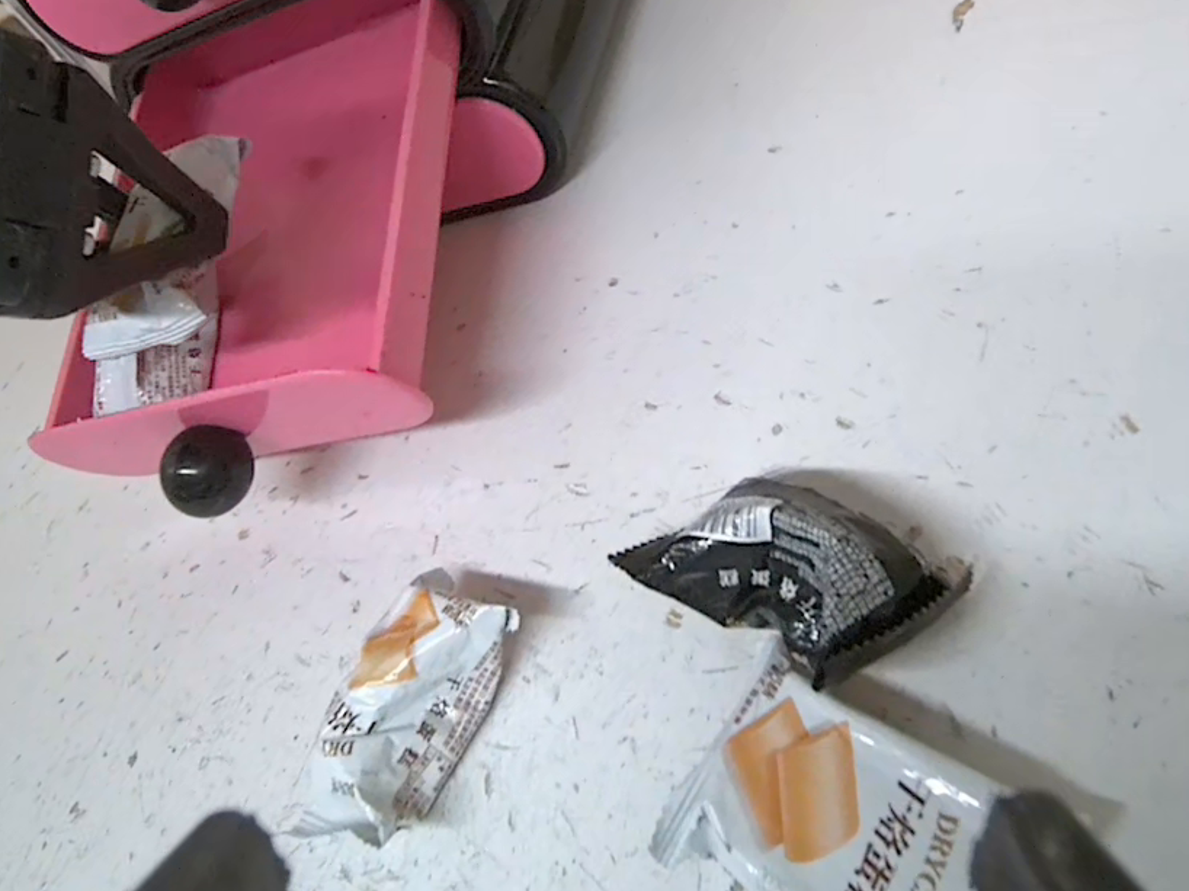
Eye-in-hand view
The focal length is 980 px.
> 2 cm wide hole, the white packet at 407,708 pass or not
no
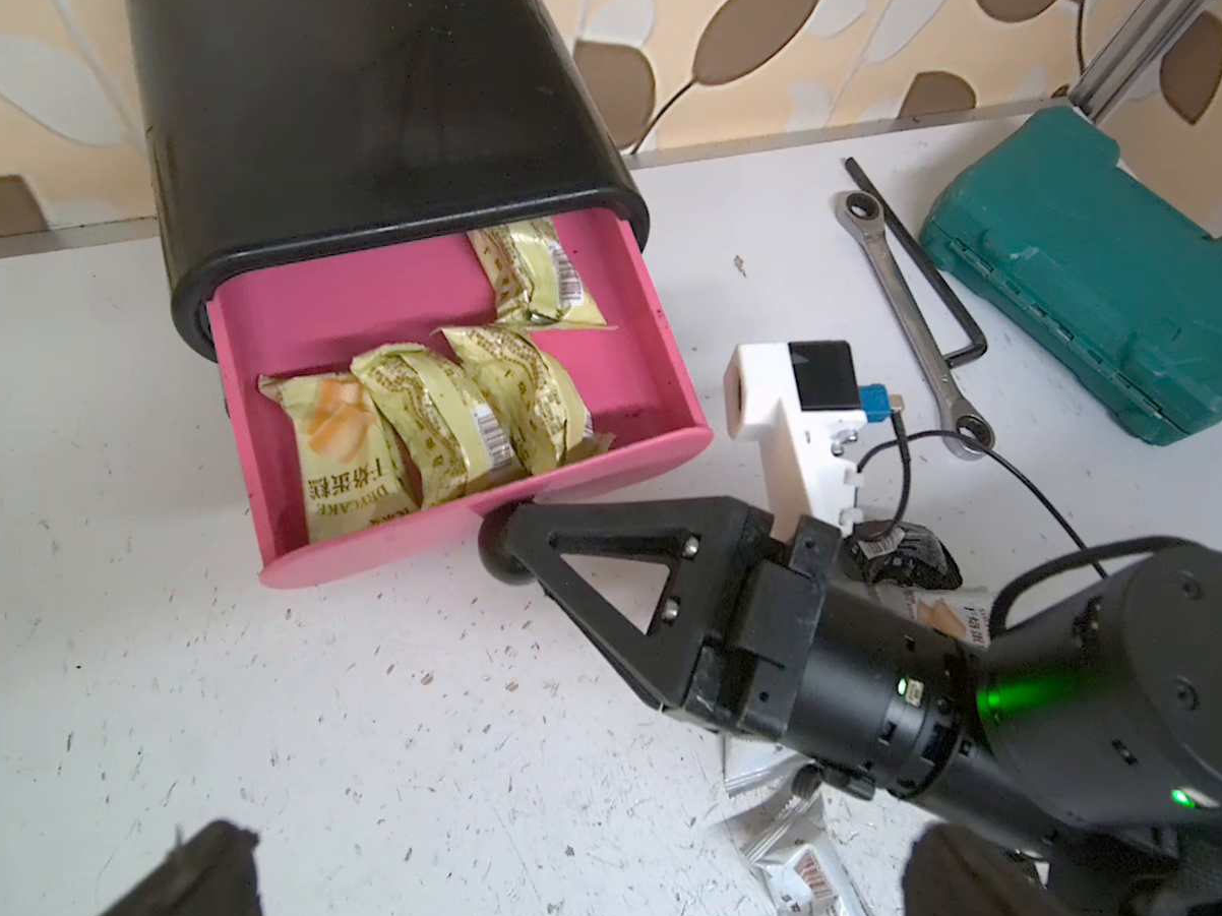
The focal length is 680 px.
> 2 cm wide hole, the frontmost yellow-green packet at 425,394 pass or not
no
